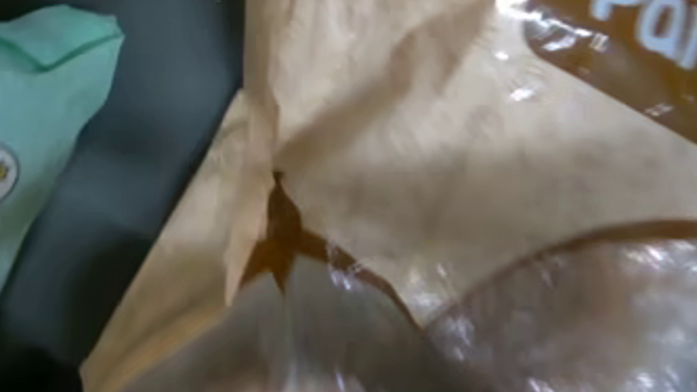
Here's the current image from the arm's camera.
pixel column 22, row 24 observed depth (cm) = 10.6
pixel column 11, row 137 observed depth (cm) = 10.8
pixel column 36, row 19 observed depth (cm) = 10.8
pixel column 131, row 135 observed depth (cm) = 13.3
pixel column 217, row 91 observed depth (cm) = 13.4
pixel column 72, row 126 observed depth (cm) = 11.6
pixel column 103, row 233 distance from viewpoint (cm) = 13.9
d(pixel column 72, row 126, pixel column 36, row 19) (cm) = 1.8
